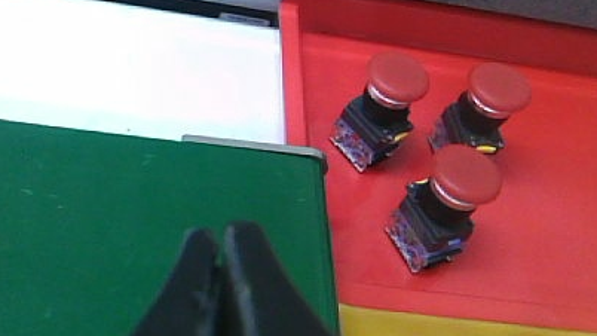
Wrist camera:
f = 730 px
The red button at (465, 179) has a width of 3.5cm.
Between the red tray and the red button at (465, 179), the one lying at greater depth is the red tray.
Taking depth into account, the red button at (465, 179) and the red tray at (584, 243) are 14.2cm apart.
